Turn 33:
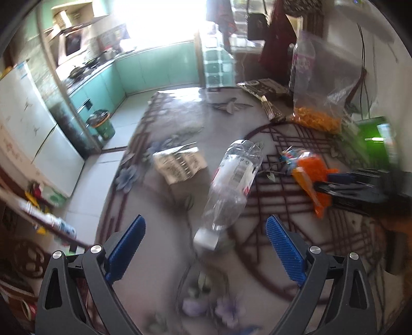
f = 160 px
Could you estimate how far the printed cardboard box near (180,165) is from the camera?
11 inches.
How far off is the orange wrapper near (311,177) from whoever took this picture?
8 inches.
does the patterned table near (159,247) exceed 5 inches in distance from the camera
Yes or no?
Yes.
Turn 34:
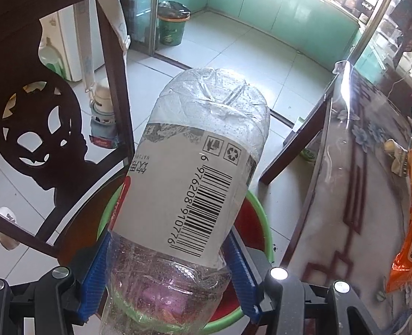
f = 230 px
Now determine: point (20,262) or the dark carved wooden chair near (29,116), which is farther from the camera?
Point (20,262).
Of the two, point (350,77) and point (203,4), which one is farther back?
Point (203,4).
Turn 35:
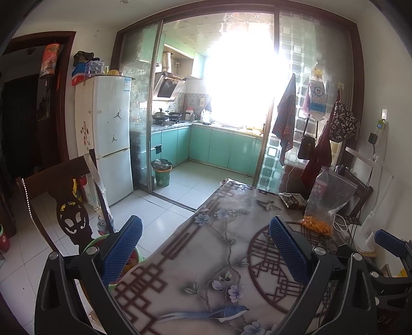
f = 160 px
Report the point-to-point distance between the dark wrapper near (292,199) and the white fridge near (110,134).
66 inches.
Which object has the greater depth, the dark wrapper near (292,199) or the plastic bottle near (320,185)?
The dark wrapper.
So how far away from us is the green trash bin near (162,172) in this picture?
82 inches.
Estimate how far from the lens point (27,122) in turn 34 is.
10 inches.
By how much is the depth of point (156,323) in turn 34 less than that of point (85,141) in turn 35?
49 inches.
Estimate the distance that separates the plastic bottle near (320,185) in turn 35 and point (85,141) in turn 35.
79 inches.
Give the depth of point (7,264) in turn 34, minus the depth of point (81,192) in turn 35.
-33 inches.
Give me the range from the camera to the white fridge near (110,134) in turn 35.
55 inches.
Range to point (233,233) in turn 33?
9 inches.
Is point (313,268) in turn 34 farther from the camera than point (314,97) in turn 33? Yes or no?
No.
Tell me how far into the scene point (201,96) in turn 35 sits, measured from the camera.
125 inches.
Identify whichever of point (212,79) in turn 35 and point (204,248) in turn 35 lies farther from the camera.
Point (212,79) in turn 35.
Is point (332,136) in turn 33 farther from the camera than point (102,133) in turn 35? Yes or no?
No.
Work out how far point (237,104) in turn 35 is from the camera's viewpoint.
116 inches.
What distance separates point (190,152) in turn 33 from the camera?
10 inches.
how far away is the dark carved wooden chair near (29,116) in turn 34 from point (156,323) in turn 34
13 inches.
